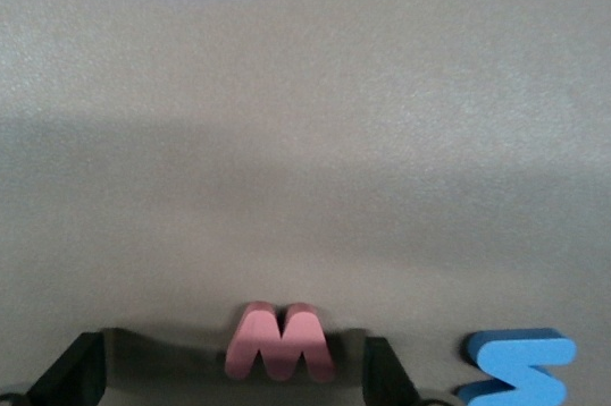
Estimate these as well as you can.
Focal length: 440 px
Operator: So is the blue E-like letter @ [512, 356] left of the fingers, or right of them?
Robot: Right, no doubt.
